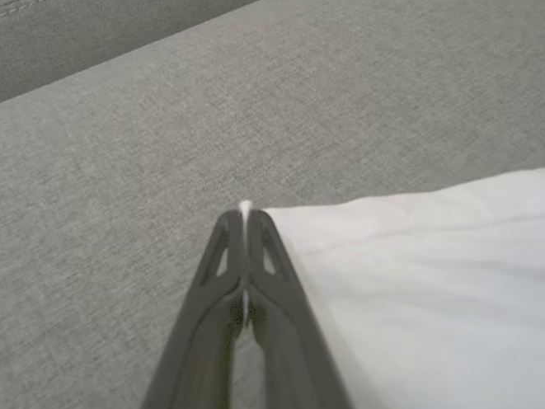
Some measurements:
Depth of the point at [53, 105] from the viewer? Answer: 14.7cm.
Find the depth of the point at [149, 85]. Answer: 15.0cm.
What depth does the camera see the point at [500, 116] at? Answer: 14.9cm.
